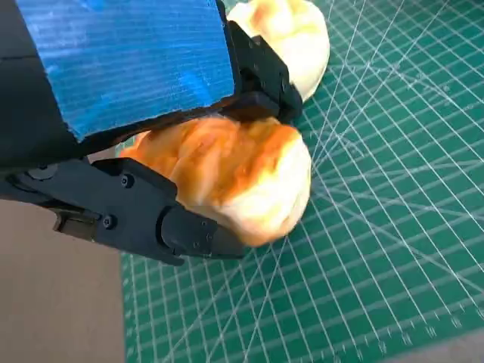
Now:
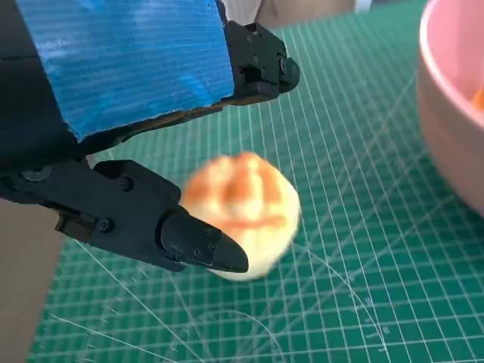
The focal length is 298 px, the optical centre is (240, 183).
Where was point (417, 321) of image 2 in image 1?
out of view
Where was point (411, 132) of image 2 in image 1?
out of view
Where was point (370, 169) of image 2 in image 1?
out of view
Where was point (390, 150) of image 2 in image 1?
out of view
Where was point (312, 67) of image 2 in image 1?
out of view
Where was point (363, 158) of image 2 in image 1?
out of view
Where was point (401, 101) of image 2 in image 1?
out of view
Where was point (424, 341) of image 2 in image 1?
out of view
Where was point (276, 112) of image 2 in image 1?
out of view
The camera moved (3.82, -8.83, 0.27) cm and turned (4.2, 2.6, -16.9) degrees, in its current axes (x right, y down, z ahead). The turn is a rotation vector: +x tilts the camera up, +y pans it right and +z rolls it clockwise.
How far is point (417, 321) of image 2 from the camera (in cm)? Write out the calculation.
In image 1: out of view, so can't triangulate
Depth by eye ≈ 15.7 cm
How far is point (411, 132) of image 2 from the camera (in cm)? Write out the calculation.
In image 1: out of view, so can't triangulate
Depth by eye ≈ 23.0 cm
